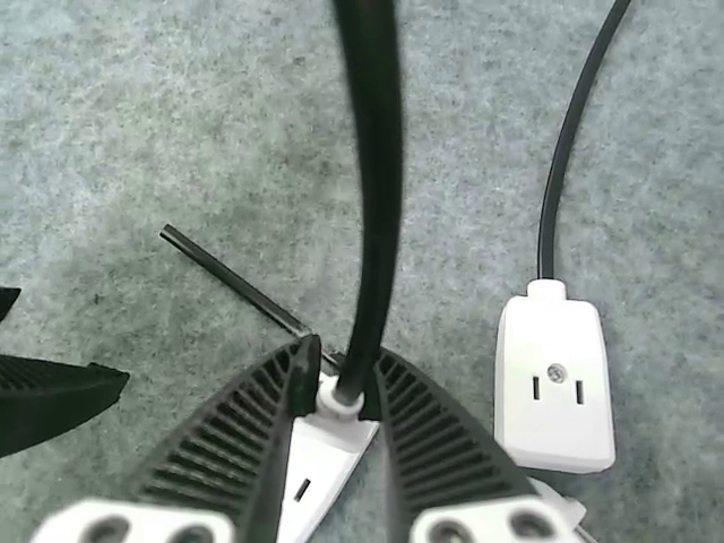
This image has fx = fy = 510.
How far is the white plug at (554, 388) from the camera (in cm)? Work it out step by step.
Actual size ≈ 5.7 cm
Opposite edges: (554, 281), (554, 470)
Apparent size = 470 - 281 = 189 px
Distance from the camera = focal length × actual size / apparent size = 510 × 5.7 / 189 = 15.4 cm
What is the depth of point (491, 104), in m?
0.20
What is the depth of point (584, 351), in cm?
15.0
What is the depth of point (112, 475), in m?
0.17
